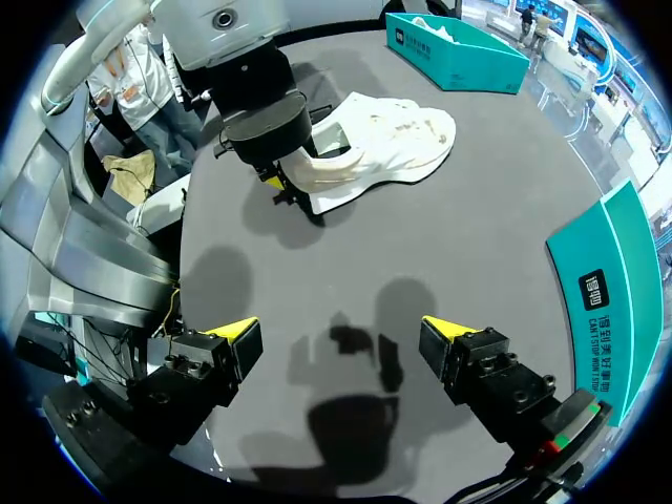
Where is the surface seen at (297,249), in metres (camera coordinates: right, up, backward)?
(-0.059, -0.010, -0.303)

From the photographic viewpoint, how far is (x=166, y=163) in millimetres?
934

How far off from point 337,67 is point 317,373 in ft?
2.314

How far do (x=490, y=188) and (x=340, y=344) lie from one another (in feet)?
1.083

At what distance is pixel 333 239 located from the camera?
0.301m

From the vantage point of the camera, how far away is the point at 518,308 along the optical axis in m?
0.227

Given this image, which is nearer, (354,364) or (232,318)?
(354,364)

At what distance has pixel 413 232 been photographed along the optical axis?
0.290m

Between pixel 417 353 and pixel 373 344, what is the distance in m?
0.056

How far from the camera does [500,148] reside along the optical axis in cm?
32.6

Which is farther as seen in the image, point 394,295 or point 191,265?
point 191,265

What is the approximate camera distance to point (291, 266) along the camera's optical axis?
29.5 centimetres

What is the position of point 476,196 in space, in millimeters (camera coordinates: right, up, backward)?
(212, 70, -296)

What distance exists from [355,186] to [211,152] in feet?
1.170

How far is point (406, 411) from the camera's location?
20.5 cm

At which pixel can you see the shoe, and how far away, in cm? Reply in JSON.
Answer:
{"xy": [394, 142], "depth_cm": 26.1}

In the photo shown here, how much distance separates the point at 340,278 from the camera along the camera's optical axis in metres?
0.280

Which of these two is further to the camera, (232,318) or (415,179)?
(415,179)
